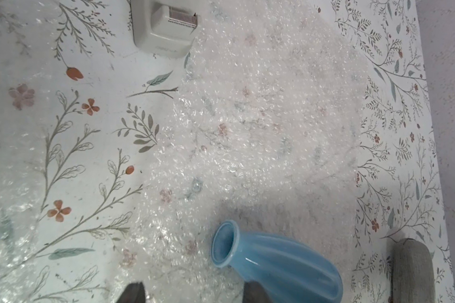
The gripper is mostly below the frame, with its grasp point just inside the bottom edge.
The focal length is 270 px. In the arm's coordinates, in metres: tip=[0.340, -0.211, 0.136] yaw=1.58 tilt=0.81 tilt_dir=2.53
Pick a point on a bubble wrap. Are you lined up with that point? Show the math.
Bubble wrap: at (271, 104)
Where the gripper would land if lowered straight down: (113, 240)
Error right in the picture ~ 0.169 m
Error up in the picture ~ 0.123 m
Picture right, in the arm's axes = (cos(yaw), sin(yaw)) = (cos(1.58), sin(1.58)) = (-0.009, 1.000)
Picture up, in the arm's axes = (-sin(yaw), cos(yaw)) = (-1.000, -0.009)
Move = error right * picture right + error up * picture up = 0.169 * (-0.009, 1.000) + 0.123 * (-1.000, -0.009) = (-0.125, 0.168) m
New position = tip + move = (0.340, -0.211) + (-0.125, 0.168) = (0.215, -0.043) m
Distance to move = sqrt((-0.125)**2 + 0.168**2) = 0.209 m
Lined up (within 0.02 m)? 0.209 >= 0.02, so no
